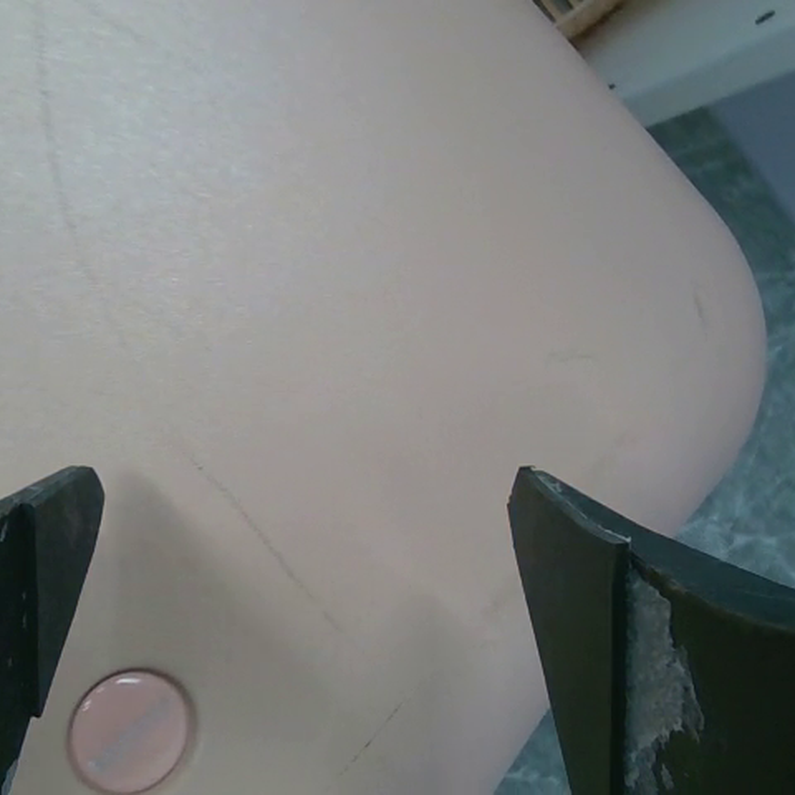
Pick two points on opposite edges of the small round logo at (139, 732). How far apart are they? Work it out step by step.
True span ≈ 2.7 cm
Endpoints: (68, 732), (192, 732)
Span in pixels = 192 - 68 = 124 px
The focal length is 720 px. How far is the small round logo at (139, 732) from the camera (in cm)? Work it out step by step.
Depth = focal length * true span / span in pixels = 720 * 2.7 / 124 = 15.7 cm
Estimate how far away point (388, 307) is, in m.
0.201
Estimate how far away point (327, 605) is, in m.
0.178
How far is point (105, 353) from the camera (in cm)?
17.3
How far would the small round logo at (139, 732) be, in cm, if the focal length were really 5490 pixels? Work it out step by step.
Depth = focal length * true span / span in pixels = 5490 * 2.7 / 124 = 119.5 cm
